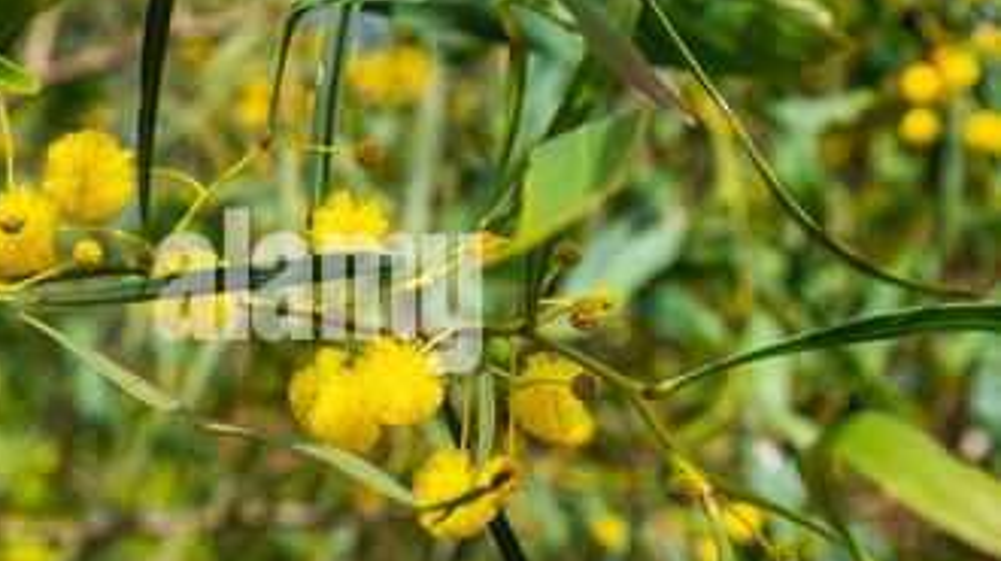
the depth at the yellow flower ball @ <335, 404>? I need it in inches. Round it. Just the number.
12

